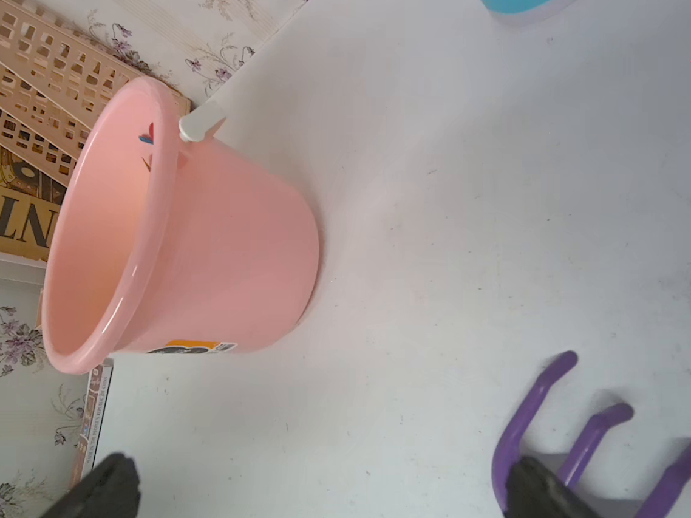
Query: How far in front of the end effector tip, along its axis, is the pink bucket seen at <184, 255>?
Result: About 7.0 inches.
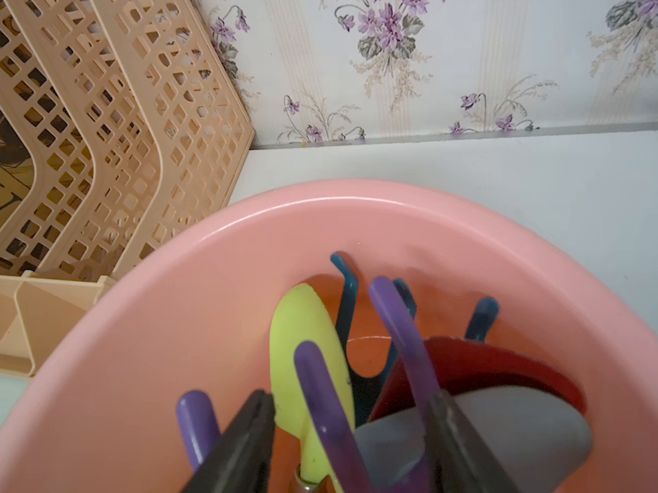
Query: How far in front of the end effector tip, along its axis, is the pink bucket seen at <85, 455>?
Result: About 0.6 inches.
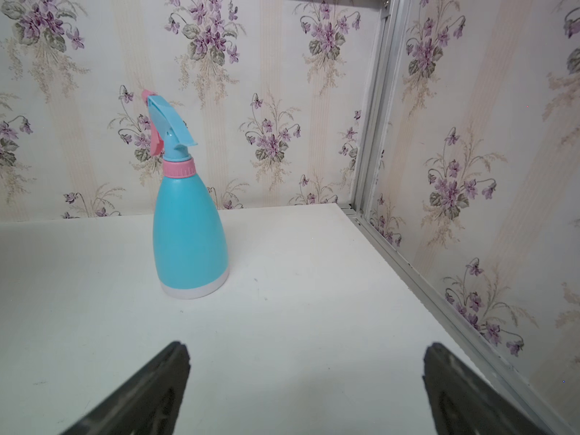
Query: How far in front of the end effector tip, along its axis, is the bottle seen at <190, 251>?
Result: About 6.4 inches.
